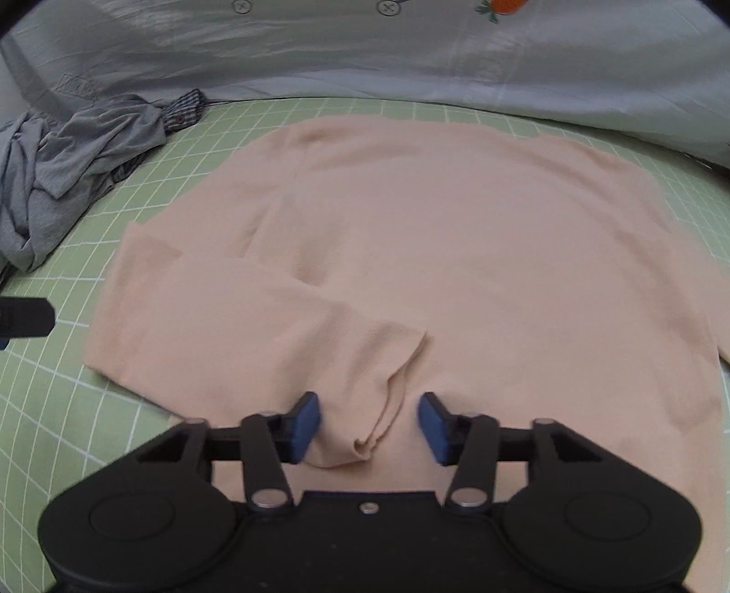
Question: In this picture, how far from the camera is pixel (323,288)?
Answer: Approximately 8 inches

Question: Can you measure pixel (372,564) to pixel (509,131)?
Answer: Approximately 16 inches

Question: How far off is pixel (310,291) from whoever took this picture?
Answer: Approximately 7 inches

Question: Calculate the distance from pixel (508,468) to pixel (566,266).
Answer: Approximately 6 inches

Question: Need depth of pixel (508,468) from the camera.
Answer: Approximately 5 inches

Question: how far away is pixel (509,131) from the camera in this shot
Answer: Approximately 13 inches

